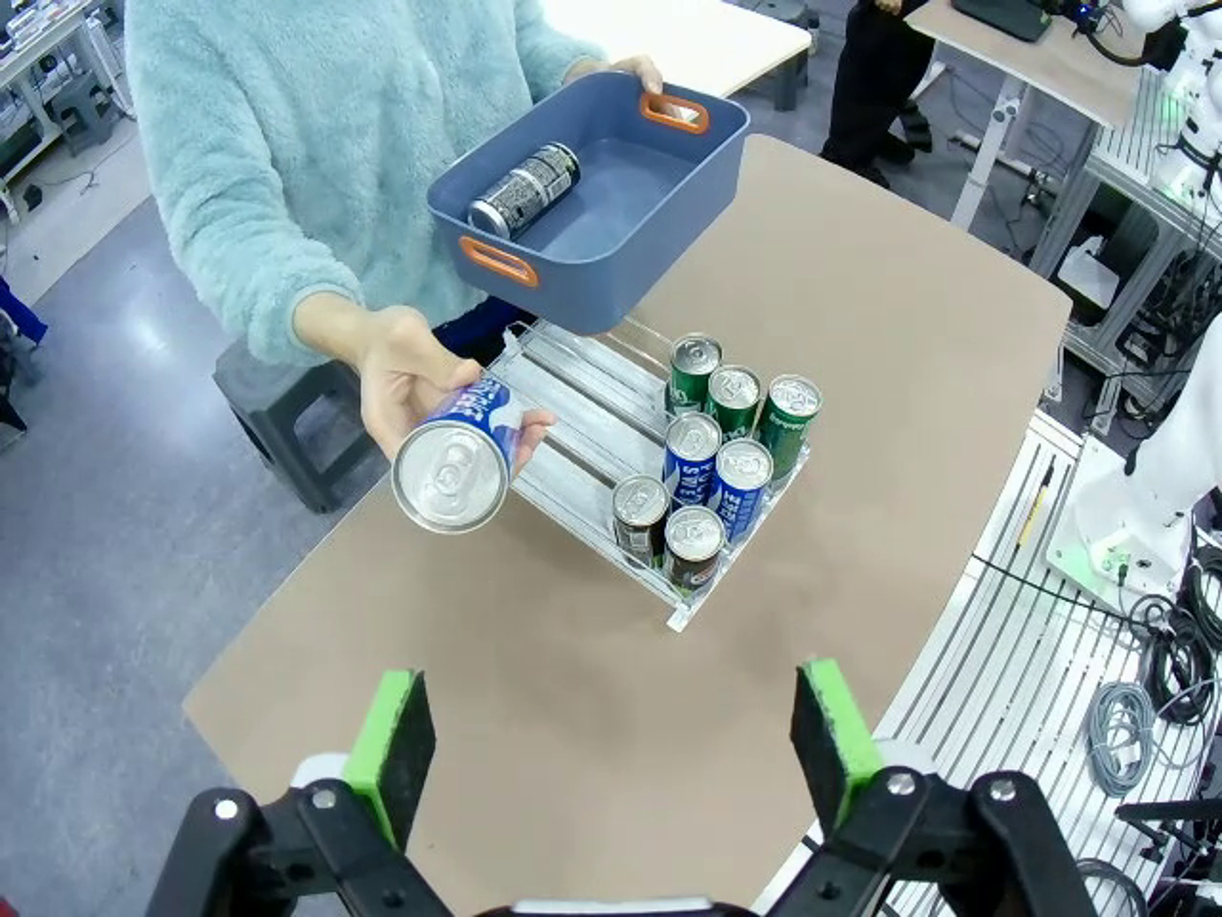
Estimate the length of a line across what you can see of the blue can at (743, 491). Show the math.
Actual span ~ 4.4 cm
Edges: (714, 488), (763, 494)
Span in pixels = sqrt((763 - 714)**2 + (494 - 488)**2) = 49 px
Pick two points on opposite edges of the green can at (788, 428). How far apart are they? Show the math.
Actual span ~ 4.6 cm
Edges: (761, 417), (805, 436)
Span in pixels = sqrt((805 - 761)**2 + (436 - 417)**2) = 48 px
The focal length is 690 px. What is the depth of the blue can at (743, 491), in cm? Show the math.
Depth = focal length * actual span / span in pixels = 690 * 4.4 / 49 = 62.0 cm
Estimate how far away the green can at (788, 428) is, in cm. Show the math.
Depth = focal length * actual span / span in pixels = 690 * 4.6 / 48 = 66.1 cm
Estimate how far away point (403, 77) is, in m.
0.592
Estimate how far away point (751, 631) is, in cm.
67.4
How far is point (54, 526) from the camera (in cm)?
174.9
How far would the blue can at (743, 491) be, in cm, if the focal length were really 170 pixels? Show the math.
Depth = focal length * actual span / span in pixels = 170 * 4.4 / 49 = 15.3 cm
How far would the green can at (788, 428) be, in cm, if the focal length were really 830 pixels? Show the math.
Depth = focal length * actual span / span in pixels = 830 * 4.6 / 48 = 79.5 cm
